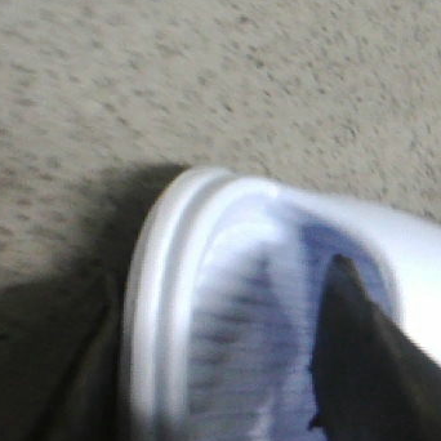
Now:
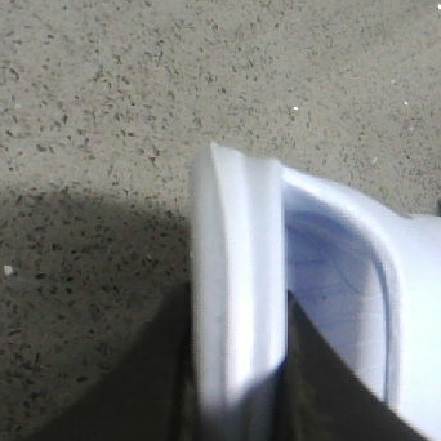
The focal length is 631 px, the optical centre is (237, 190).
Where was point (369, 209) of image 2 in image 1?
moved
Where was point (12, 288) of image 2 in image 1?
hidden
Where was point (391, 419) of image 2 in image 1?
on the gripper
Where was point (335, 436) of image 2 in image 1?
on the gripper
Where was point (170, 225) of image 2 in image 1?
out of view
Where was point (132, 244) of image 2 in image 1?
hidden
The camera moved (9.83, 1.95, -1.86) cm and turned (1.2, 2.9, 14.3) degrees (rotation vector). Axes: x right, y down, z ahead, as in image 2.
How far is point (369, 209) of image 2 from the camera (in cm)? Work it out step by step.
In image 1: it moved, so can't triangulate
Depth by eye ≈ 14.8 cm
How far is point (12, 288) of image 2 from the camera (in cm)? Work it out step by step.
In image 1: hidden, so can't triangulate
Depth by eye ≈ 19.4 cm
